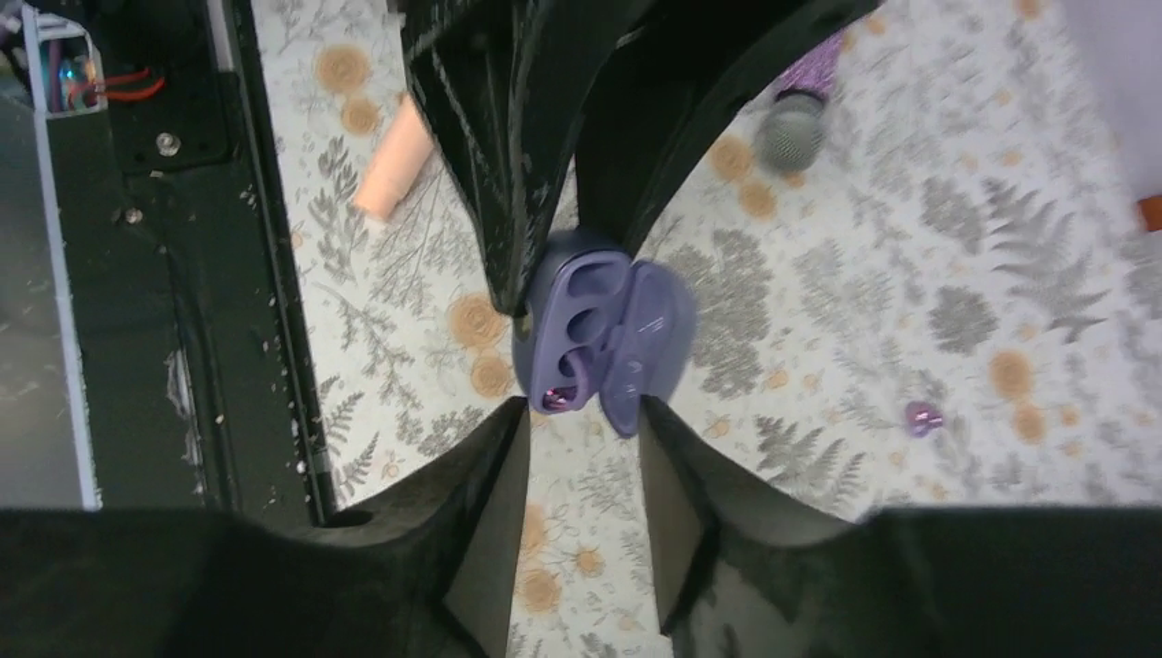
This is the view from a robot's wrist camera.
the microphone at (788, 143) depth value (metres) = 0.441
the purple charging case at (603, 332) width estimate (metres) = 0.051
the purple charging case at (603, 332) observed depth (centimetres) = 18.4
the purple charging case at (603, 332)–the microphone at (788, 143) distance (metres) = 0.328
